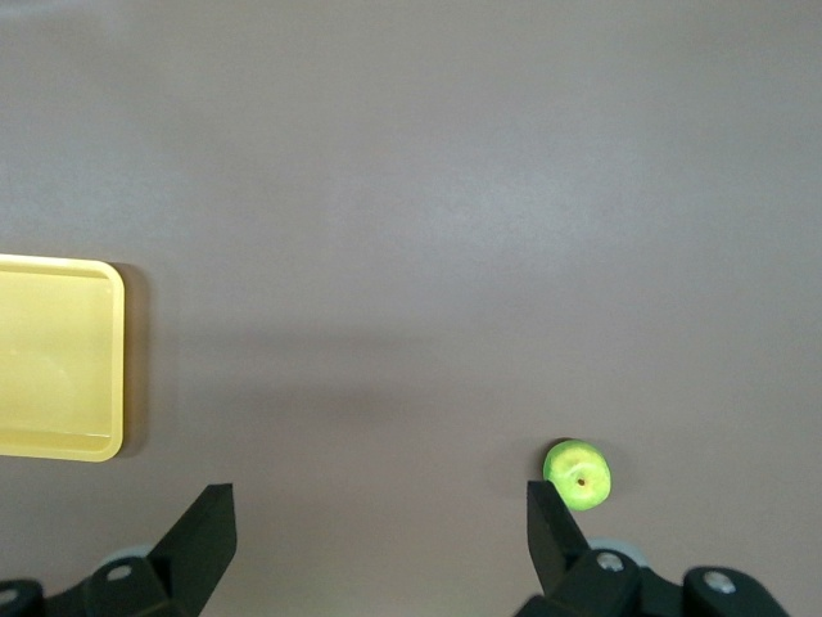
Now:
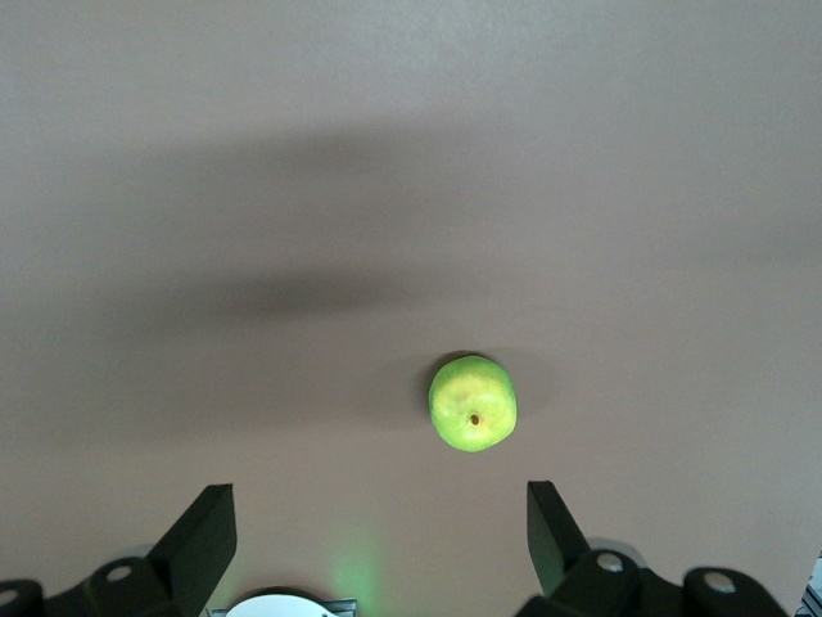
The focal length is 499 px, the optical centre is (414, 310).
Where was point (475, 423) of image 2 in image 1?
[582, 484]
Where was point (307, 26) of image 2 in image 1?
[498, 221]
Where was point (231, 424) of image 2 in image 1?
[390, 477]
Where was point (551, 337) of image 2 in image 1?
[632, 433]
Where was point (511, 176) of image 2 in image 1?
[610, 317]
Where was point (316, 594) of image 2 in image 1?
out of view
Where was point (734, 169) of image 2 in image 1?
[754, 326]
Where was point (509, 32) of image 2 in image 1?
[613, 235]
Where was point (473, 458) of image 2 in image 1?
hidden
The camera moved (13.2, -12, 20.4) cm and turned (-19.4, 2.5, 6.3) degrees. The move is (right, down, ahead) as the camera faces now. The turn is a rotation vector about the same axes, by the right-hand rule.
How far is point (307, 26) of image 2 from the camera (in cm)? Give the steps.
Match in image 1: (498, 221)
Lens distortion: small
Without the rotation = (498, 221) rotated by (19.4, -2.5, -6.3) degrees = (464, 20)
Disparity in x = 464 - 307 = 157 px
Pixels from centre = 464 - 414 = 50 px
Depth = (focal length * move right - pixels from centre * move ahead) / disparity = (499 * 13.2 - 50 * 20.4) / 157 = (6586.8 - 1020) / 157 = 5566.8 / 157 = 35.5 cm
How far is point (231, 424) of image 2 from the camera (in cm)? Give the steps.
Match in image 1: (390, 477)
Lens distortion: small
Without the rotation = (390, 477) rotated by (19.4, -2.5, -6.3) degrees = (378, 305)
Disparity in x = 378 - 231 = 147 px
Pixels from centre = 378 - 414 = -36 px
Depth = (focal length * move right - pixels from centre * move ahead) / disparity = (499 * 13.2 - (-36) * 20.4) / 147 = (6586.8 - (-734.4)) / 147 = 7321.2 / 147 = 49.8 cm
